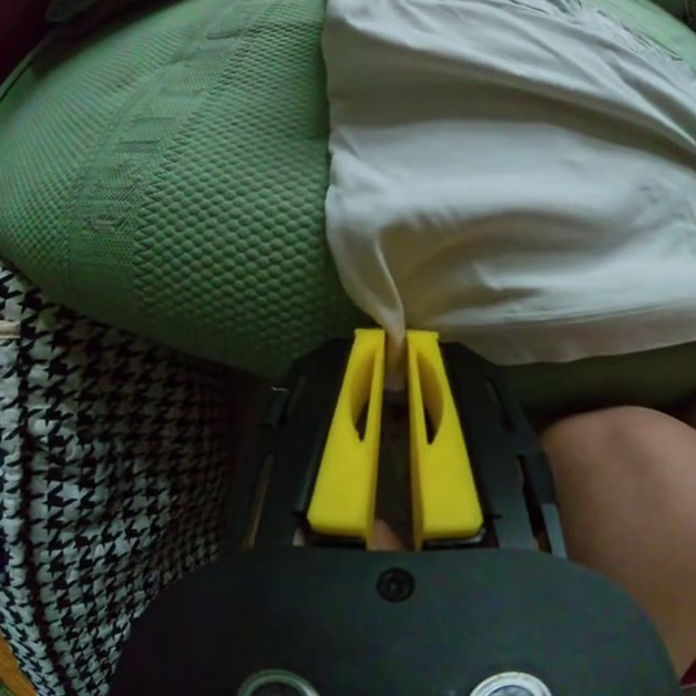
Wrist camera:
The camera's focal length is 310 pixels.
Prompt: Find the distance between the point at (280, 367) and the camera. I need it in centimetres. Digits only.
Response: 21.5

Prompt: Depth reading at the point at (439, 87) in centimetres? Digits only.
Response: 17.1

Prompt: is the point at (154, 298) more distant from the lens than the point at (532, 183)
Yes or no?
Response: Yes

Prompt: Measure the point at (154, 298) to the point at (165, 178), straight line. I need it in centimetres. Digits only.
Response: 8.3

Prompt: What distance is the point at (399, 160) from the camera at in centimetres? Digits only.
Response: 18.0

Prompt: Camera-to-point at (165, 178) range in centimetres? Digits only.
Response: 18.1

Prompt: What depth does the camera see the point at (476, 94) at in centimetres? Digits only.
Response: 17.1

